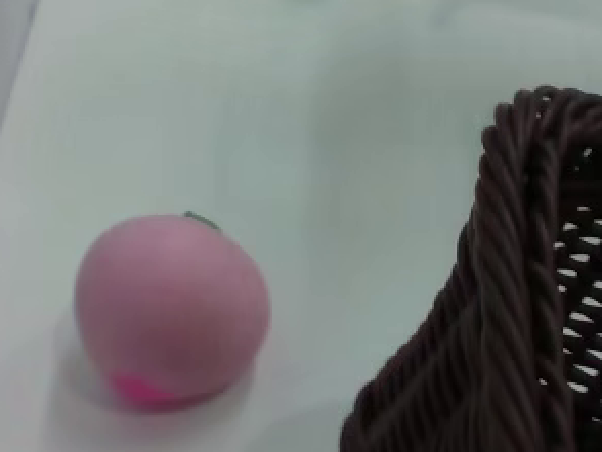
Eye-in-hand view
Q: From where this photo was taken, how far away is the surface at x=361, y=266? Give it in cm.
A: 49.4
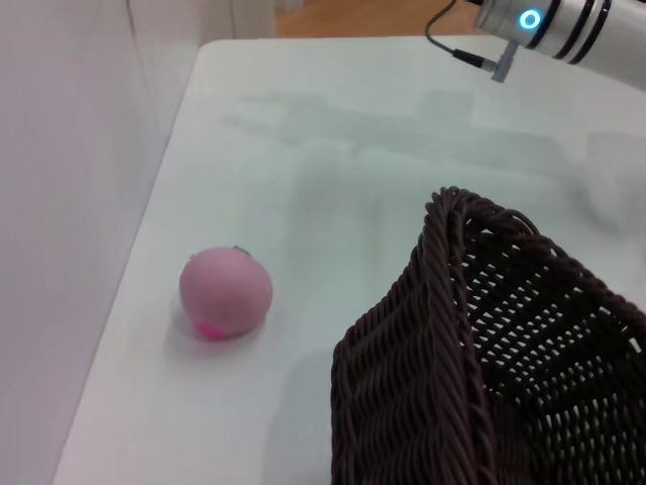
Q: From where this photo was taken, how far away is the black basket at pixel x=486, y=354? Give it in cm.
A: 43.9
